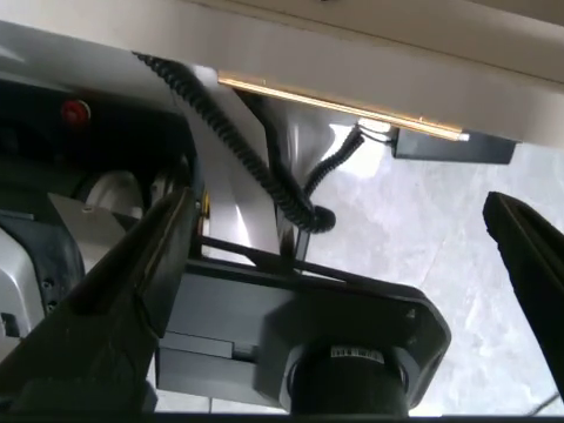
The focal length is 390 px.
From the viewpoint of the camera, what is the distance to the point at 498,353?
0.967 m

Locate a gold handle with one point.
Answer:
(340, 108)

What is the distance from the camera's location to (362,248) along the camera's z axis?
0.835 metres

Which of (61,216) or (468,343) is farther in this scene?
(468,343)

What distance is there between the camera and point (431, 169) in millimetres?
716

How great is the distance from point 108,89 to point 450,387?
1.129m

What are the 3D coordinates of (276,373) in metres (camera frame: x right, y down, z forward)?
(-0.004, 0.130, 0.310)

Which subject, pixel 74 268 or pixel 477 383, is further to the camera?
pixel 477 383

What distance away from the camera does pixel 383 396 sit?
25.6 cm

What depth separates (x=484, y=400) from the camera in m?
1.091

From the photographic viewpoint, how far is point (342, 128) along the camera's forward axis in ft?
2.311

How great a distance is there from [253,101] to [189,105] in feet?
0.243

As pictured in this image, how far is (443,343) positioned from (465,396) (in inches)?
39.81

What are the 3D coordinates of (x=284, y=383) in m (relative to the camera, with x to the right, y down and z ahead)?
(0.003, 0.137, 0.306)

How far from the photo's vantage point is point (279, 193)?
0.503 meters

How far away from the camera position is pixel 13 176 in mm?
367

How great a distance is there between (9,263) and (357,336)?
0.275 meters

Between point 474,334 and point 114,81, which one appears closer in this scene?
point 114,81
